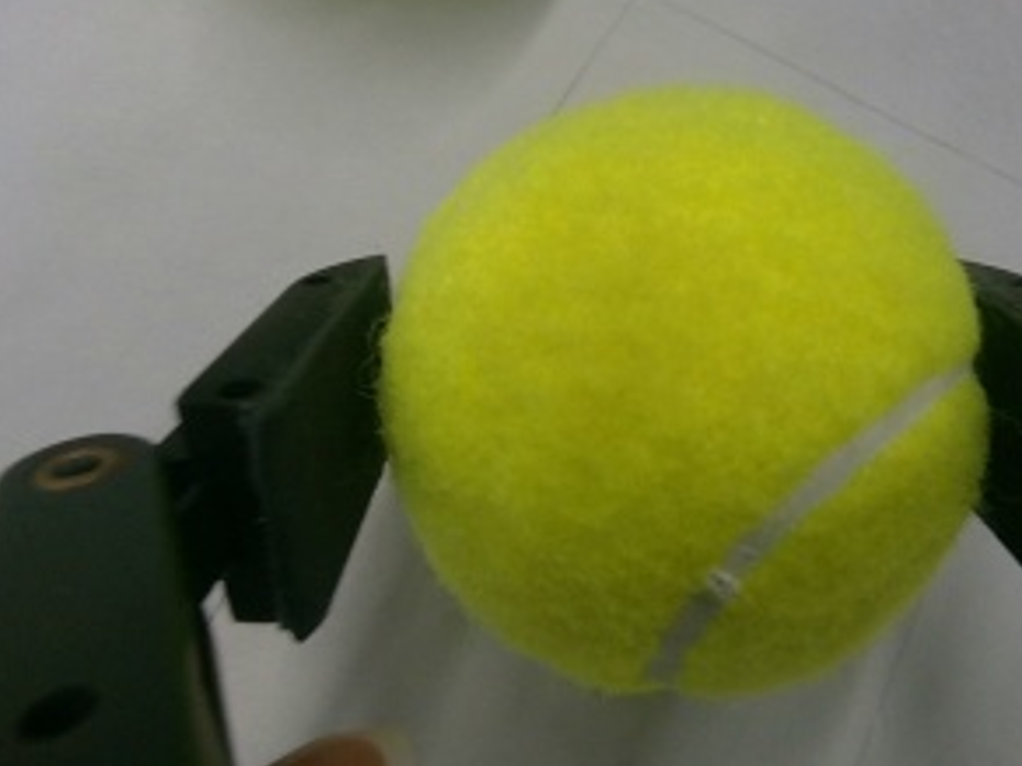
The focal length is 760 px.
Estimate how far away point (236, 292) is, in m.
0.123
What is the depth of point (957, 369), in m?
0.064
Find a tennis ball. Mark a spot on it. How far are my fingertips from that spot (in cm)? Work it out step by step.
Where the fingertips would meet: at (642, 341), depth ≈ 10.8 cm
Tennis ball: at (684, 400), depth ≈ 6.0 cm
Forward = object depth − fingertip depth = 6.0 − 10.8 = -4.8 cm
Right of the fingertips ≈ 0.1 cm
Down from the fingertips ≈ 0.7 cm
Straight-line distance = √(forward² + right² + down²) = √((-4.8)² + 0.1² + 0.7²) = 4.9 cm
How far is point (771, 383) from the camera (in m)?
0.060
